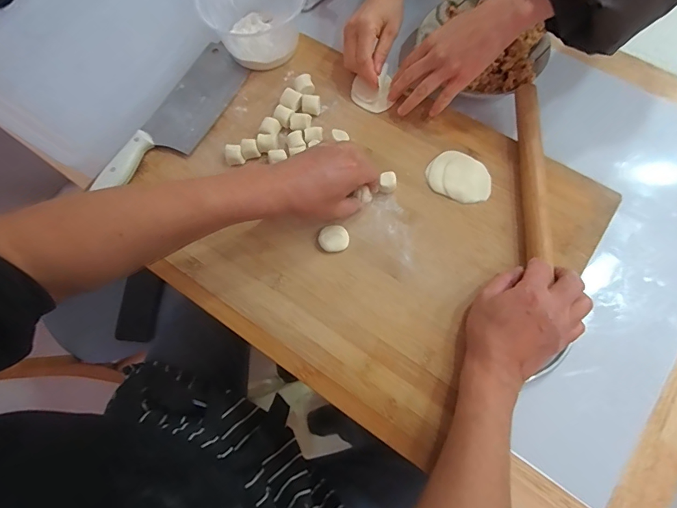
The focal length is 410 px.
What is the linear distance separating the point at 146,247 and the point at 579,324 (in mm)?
427

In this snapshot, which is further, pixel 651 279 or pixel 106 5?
pixel 106 5

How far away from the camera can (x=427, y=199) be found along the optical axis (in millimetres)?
494

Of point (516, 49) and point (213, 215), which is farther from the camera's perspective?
point (516, 49)

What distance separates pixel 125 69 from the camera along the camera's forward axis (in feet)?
1.775

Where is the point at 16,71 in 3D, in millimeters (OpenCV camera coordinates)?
(-428, -242, 539)

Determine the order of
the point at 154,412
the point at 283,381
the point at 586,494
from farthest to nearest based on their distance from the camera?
the point at 283,381, the point at 154,412, the point at 586,494

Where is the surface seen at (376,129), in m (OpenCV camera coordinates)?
(0.050, -0.163, 0.531)

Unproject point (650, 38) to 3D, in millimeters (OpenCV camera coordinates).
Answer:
(1175, -815, 1530)

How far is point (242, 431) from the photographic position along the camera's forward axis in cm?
55.9

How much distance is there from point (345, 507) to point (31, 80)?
712 millimetres

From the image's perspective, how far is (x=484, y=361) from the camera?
392 millimetres

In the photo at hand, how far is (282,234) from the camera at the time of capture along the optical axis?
487mm

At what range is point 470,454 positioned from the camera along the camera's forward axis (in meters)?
0.347

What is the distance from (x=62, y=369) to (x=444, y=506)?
2.527 ft

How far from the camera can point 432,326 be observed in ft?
1.466

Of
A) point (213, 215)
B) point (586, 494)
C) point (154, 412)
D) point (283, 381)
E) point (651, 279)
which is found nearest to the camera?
point (213, 215)

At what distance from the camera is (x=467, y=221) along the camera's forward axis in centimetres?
48.3

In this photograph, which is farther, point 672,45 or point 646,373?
point 672,45

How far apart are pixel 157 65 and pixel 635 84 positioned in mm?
650

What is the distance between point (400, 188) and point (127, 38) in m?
0.429

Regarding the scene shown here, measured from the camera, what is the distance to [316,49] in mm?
572

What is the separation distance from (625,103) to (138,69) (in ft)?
2.153
